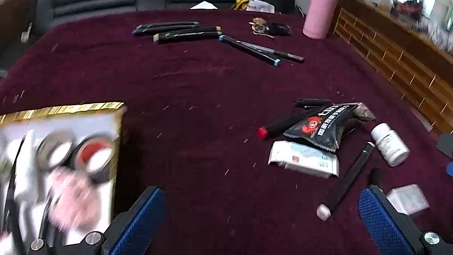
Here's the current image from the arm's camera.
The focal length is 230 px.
(1) What size is the white tissue pack along its longest edge? Use centimetres. Just the number.
Solution: 8.6
(2) Depth of the red-tipped marker from the viewer? Use centimetres. Just the number.
Solution: 30.1
(3) Tell me which of the pink bottle at (322, 9) and the black pen is more distant from the lens.
Solution: pink bottle
(4) Which is farther out, the gold-edged white tray or the white pill bottle at (389, 143)?
Solution: white pill bottle
